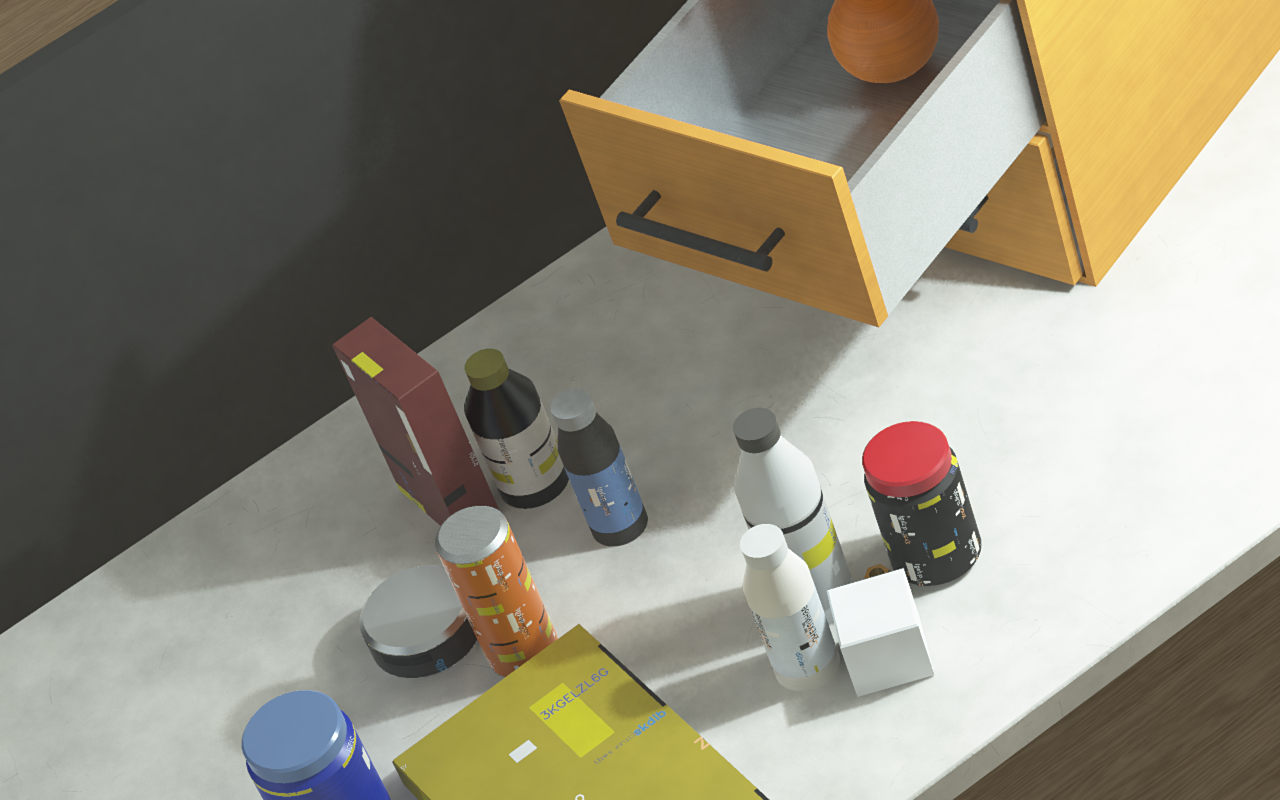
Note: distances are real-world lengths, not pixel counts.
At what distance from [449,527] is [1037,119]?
51.4 centimetres

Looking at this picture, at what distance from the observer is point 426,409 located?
254.0cm

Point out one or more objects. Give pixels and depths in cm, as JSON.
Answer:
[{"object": "jar", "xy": [921, 503], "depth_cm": 241.2}, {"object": "bottle", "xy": [787, 611], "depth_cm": 238.4}]

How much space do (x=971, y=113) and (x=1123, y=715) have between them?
1163 millimetres

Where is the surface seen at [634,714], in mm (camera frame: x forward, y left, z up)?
(2433, 4, -217)

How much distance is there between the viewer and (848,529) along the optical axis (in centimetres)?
253.7

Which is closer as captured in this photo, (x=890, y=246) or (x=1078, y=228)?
(x=890, y=246)

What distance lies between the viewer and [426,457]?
2562mm

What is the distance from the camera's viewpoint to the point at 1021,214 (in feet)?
8.570

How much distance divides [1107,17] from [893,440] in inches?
14.27

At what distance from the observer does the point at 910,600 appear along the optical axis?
7.874ft

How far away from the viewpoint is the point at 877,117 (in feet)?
8.497

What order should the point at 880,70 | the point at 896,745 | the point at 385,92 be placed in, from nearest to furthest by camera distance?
the point at 896,745, the point at 880,70, the point at 385,92

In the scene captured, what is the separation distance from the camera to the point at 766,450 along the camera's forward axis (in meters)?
2.374

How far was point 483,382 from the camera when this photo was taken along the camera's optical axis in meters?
2.564

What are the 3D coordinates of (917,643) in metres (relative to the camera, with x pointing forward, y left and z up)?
(2.395, -0.188, -0.165)

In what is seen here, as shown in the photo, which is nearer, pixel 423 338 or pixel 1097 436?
pixel 1097 436

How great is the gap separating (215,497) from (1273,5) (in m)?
0.905
